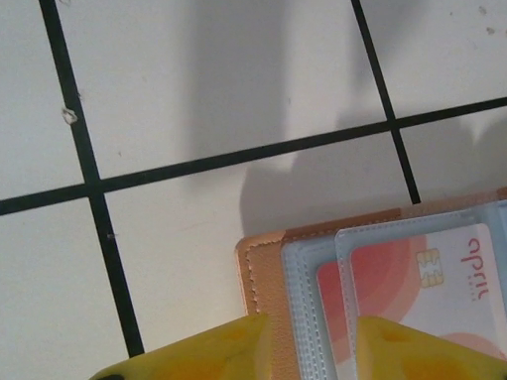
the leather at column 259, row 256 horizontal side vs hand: Left.
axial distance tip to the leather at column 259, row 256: 0.03 m.
